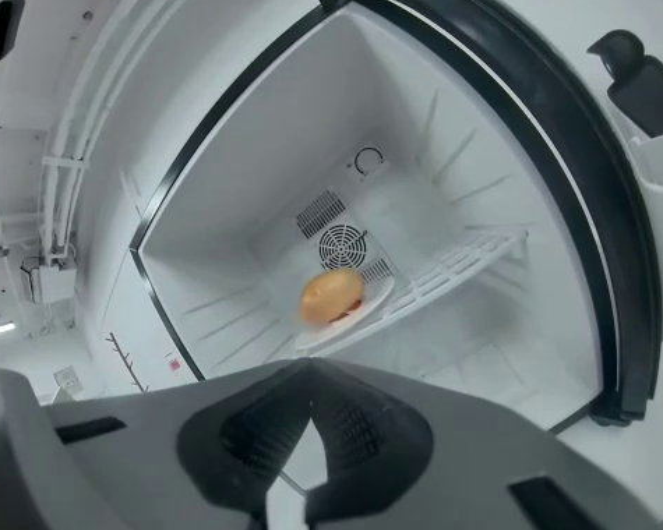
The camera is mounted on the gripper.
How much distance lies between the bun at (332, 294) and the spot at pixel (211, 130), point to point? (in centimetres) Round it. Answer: Around 22 centimeters.
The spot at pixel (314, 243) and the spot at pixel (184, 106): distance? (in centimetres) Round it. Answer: Around 136 centimeters.
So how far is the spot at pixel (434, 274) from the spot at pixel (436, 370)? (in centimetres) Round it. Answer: Around 20 centimeters.
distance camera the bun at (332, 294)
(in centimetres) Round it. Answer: Around 25 centimeters.
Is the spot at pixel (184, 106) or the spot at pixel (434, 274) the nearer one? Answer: The spot at pixel (434, 274).
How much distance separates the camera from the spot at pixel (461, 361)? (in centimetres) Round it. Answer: Around 29 centimeters.
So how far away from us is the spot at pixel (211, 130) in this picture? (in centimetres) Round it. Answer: Around 16 centimeters.
